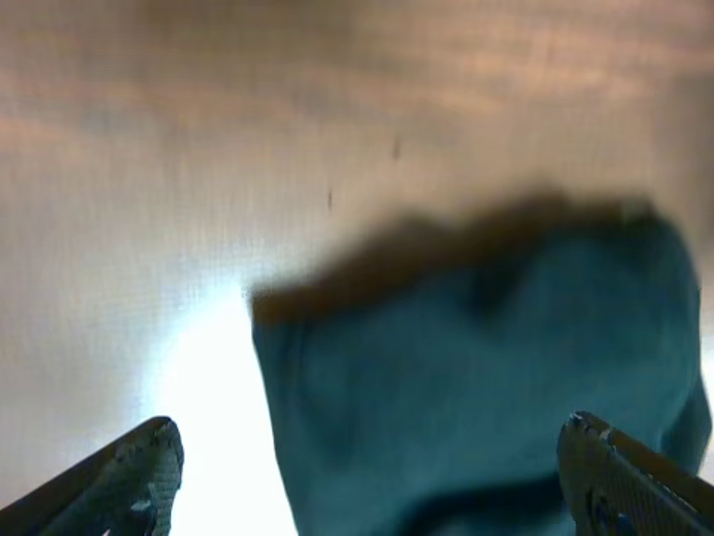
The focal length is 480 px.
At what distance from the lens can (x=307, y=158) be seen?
8.37 inches

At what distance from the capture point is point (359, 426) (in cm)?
24.2

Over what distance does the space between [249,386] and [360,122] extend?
130 millimetres

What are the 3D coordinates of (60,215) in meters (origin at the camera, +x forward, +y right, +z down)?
(0.191, -0.115, -0.021)

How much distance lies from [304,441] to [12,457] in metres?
0.121

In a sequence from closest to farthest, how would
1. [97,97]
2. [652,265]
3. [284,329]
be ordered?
[97,97] → [284,329] → [652,265]

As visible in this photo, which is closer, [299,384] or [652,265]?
[299,384]

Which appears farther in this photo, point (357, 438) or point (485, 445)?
point (485, 445)

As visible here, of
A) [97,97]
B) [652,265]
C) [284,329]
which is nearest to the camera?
[97,97]

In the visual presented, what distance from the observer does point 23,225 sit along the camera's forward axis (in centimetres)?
18.8

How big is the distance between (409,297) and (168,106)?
0.442 feet

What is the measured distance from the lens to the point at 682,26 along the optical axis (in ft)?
0.828

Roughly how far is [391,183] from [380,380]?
9.6 centimetres

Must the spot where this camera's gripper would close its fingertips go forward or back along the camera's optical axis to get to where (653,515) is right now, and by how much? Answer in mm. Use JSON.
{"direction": "back", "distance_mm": 32}

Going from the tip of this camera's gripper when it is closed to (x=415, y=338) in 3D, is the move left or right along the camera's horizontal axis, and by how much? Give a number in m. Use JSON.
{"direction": "right", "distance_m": 0.027}

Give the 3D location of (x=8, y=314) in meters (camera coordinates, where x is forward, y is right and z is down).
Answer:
(0.192, -0.136, 0.018)

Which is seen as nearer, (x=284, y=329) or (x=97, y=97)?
(x=97, y=97)

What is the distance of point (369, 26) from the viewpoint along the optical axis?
0.209m

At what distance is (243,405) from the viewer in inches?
8.84

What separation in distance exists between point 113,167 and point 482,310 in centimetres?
18.2

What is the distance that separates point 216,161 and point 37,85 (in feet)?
0.222

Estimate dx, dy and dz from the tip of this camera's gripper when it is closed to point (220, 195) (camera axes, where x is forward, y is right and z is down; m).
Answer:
(0.111, -0.059, -0.064)

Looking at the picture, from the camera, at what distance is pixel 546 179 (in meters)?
0.247

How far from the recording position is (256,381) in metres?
0.224

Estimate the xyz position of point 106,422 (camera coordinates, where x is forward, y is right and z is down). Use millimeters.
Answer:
(209, -107, 66)

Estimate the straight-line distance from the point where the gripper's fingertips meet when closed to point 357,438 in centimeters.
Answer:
15.6

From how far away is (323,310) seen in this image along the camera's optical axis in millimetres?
227
